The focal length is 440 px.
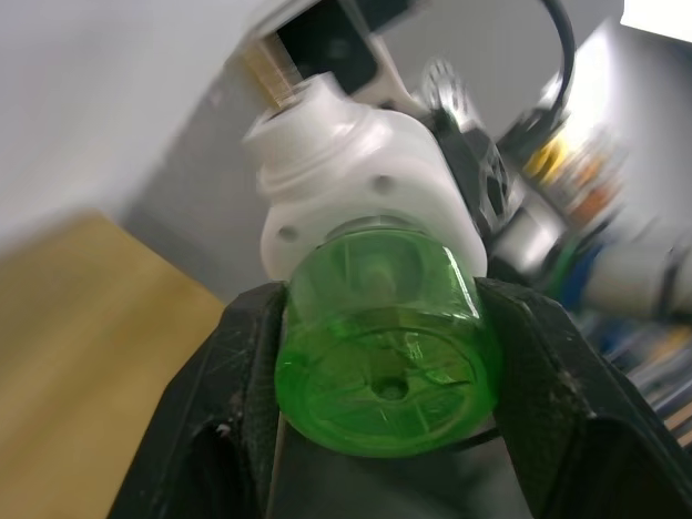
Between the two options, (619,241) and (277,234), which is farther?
(619,241)

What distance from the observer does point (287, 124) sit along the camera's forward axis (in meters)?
0.10

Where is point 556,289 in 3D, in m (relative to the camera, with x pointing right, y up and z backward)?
(0.137, -0.020, -0.282)

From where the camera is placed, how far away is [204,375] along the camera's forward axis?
0.217ft

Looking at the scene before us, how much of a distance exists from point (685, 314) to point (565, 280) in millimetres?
67

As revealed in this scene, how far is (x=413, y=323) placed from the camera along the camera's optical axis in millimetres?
75

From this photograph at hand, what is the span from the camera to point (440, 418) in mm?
85

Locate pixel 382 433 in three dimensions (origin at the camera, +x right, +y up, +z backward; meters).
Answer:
(0.007, -0.035, -0.088)

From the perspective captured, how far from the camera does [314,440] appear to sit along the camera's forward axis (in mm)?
90

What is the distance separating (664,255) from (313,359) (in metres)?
0.27

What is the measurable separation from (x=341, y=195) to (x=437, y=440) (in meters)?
0.06

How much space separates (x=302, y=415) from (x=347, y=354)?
0.057ft

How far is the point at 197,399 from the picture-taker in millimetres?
62

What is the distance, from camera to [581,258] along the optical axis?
0.28m

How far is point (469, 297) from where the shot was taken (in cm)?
8.4

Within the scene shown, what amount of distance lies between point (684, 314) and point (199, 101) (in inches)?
25.43

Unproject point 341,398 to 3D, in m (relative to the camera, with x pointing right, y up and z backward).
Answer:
(-0.001, -0.027, -0.083)

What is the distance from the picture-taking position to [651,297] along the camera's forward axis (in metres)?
0.26

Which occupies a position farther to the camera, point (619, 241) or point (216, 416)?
point (619, 241)

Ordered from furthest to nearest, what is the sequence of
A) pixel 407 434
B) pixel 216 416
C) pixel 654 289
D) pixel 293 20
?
pixel 654 289
pixel 293 20
pixel 407 434
pixel 216 416

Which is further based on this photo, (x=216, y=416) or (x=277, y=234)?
(x=277, y=234)

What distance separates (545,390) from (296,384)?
42 mm

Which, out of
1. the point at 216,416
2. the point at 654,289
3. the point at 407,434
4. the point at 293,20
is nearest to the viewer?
the point at 216,416
